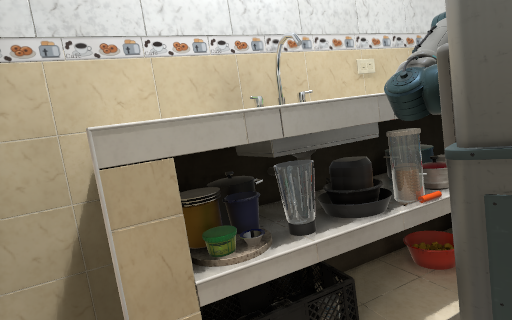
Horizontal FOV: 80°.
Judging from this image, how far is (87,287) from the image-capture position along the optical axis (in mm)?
1049

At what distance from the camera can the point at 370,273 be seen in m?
1.456

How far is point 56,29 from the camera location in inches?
38.93

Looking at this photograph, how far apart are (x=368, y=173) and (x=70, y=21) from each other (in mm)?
1112

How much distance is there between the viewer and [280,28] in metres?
1.324

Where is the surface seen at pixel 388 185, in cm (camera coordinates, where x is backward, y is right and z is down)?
(-132.9, 58.1, 11.2)

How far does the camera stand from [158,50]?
1120 millimetres

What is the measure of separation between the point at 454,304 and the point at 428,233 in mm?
492

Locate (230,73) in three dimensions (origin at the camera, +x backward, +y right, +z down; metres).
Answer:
(-1.237, -0.104, -0.353)

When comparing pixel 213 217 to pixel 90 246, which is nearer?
pixel 213 217

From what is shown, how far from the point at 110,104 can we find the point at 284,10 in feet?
2.721

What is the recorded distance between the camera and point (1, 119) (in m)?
0.938

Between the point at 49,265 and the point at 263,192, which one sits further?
the point at 263,192

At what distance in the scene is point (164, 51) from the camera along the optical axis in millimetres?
1129

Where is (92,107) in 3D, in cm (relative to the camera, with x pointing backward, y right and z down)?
(-103.8, -56.0, -18.0)

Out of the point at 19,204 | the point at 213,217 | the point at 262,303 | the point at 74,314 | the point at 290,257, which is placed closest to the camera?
the point at 290,257

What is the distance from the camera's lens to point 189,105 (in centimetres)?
117.3

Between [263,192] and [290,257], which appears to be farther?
[263,192]

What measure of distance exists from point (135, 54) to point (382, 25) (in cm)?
122.7

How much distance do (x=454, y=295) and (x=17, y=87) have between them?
1.733 meters

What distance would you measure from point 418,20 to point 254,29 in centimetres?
101.1

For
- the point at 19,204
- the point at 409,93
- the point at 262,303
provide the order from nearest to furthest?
the point at 409,93 < the point at 19,204 < the point at 262,303

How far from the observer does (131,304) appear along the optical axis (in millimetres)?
643
